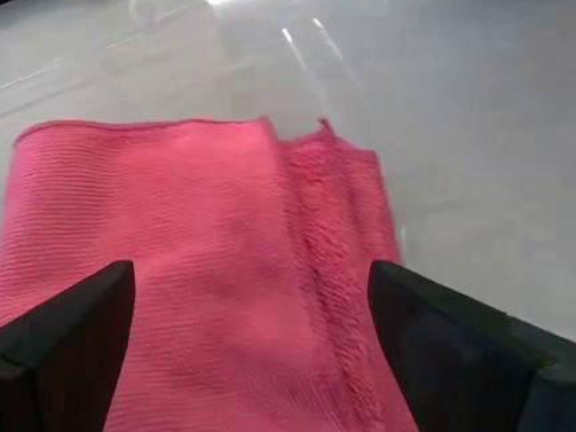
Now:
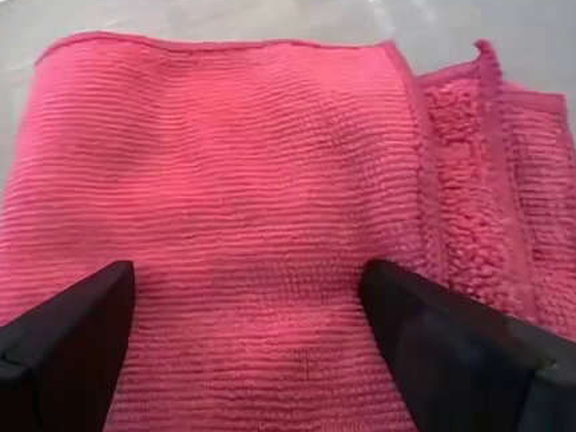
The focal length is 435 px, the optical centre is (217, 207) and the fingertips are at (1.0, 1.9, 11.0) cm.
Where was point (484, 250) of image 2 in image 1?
[334, 247]
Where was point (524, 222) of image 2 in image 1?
[356, 230]
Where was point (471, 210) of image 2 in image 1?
[324, 223]
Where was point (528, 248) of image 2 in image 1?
[360, 245]
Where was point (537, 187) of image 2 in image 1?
[363, 209]
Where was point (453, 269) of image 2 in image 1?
[317, 261]
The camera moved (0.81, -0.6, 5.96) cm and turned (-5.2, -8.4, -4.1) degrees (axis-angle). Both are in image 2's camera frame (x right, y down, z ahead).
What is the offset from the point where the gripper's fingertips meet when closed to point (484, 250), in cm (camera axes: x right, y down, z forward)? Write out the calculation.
Match in image 1: (334, 247)
Lens distortion: small
Without the rotation = (334, 247) rotated by (5.2, 8.4, 4.1) degrees = (403, 219)
Disparity in x = 403 - 484 = -81 px
Pixels from centre = 403 - 217 = 186 px
Depth = (focal length * move right - pixels from centre * move ahead) / disparity = (435 * 0.81 - 186 * 5.96) / (-81) = (352.35 - 1108.56) / (-81) = -756.21 / (-81) = 9.3 cm
Right of the camera = (x - centre x) * depth / focal length = (484 - 217) * 9.3 / 435 = 5.7 cm
Down from the camera = (y - centre y) * depth / focal length = (250 - 207) * 9.3 / 435 = 0.9 cm
Offset = (right, down, depth) - fingertips = (5.7, 0.9, 9.3) - (1.0, 1.9, 11.0) = (4.7, -1.0, -1.7) cm
Would the fingertips close on that exact spot? maybe
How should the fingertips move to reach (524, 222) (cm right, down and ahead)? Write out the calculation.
Match in image 1: (356, 230)
Lens distortion: small
Without the rotation = (356, 230) rotated by (5.2, 8.4, 4.1) degrees = (429, 203)
Disparity in x = 429 - 524 = -95 px
Pixels from centre = 429 - 217 = 212 px
Depth = (focal length * move right - pixels from centre * move ahead) / disparity = (435 * 0.81 - 212 * 5.96) / (-95) = (352.35 - 1263.52) / (-95) = -911.17 / (-95) = 9.6 cm
Right of the camera: about 6.9 cm
Down from the camera: about 0.3 cm
Offset = (right, down, depth) - fingertips = (6.9, 0.3, 9.6) - (1.0, 1.9, 11.0) = (5.9, -1.6, -1.4) cm
Would the fingertips close on that exact spot? no
